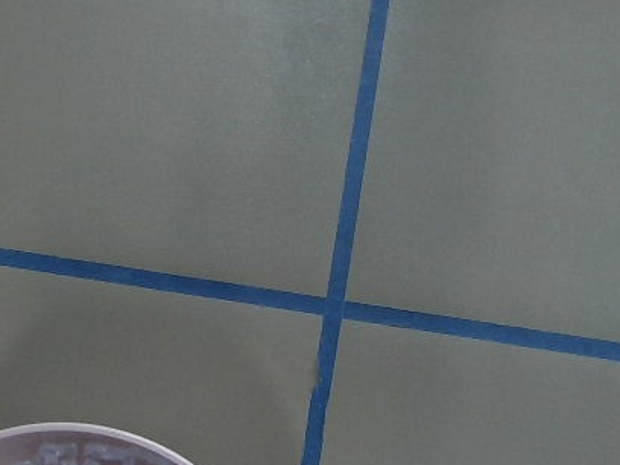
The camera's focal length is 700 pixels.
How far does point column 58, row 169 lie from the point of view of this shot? 39.8 cm
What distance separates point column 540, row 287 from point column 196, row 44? 23.8 cm
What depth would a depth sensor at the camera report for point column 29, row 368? 37.9 cm
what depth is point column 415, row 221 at 40.2 cm
